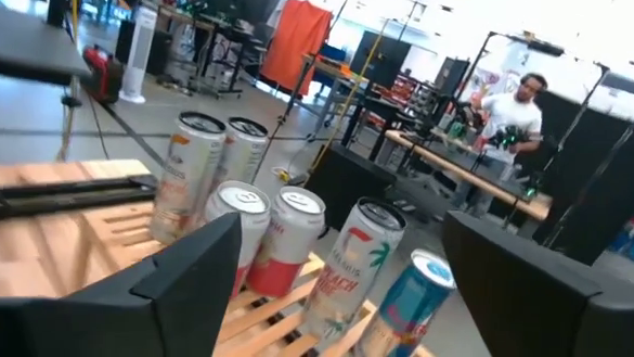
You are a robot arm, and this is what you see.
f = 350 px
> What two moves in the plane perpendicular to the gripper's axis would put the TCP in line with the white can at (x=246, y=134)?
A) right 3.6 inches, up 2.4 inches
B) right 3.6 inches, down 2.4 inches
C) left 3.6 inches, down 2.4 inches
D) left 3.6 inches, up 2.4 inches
C
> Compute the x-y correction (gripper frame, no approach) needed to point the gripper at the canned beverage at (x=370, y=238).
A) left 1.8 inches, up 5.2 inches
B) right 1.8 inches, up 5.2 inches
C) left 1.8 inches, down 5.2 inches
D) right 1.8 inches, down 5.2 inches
D
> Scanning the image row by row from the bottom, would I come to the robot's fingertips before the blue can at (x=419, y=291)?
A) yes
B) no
B
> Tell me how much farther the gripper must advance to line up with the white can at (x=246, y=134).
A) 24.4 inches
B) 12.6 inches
B
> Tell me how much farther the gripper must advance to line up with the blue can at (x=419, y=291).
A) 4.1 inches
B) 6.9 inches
B
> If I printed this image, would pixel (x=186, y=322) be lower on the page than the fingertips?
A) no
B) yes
B
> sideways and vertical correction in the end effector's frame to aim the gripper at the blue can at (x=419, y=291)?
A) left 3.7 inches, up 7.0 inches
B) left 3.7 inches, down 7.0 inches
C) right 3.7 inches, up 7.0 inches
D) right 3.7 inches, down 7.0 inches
D
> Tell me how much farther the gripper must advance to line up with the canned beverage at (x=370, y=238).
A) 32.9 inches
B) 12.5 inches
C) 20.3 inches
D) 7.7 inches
D
